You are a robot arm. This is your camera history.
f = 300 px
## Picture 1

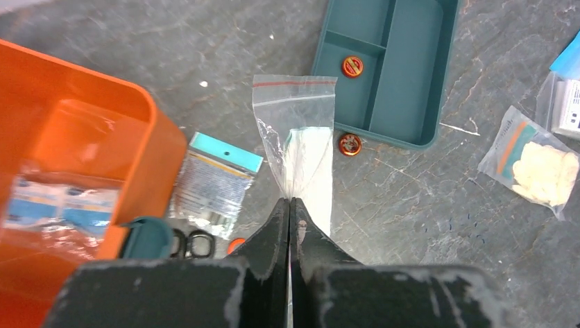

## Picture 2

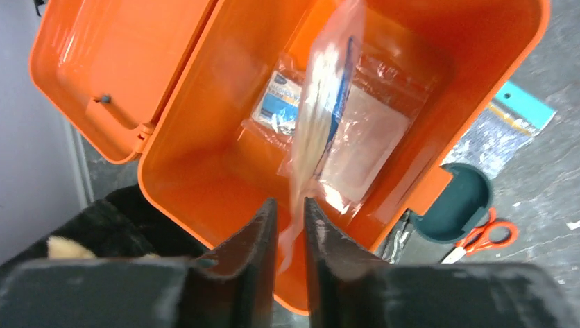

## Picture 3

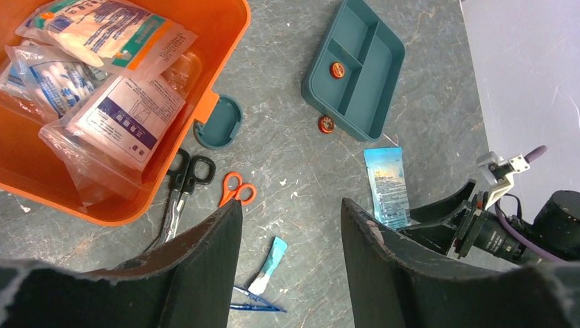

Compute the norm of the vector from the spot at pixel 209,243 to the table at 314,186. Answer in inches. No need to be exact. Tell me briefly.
14 inches

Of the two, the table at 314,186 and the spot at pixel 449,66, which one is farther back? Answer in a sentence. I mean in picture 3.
The spot at pixel 449,66 is farther.

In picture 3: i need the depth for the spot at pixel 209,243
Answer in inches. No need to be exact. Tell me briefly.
4 inches, roughly.

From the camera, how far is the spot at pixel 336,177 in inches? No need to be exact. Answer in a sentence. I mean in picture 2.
It's about 11 inches away.

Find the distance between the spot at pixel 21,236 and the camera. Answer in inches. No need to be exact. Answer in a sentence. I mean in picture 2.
It's 14 inches away.

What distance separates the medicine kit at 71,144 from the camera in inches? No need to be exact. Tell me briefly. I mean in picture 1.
Close to 12 inches.

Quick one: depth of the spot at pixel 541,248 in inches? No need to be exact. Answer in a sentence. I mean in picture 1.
The spot at pixel 541,248 sits about 14 inches away.

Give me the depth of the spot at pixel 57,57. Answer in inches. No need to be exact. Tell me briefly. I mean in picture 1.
Depth: 13 inches.

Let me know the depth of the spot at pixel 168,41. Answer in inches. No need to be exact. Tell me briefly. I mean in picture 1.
Estimated at 13 inches.

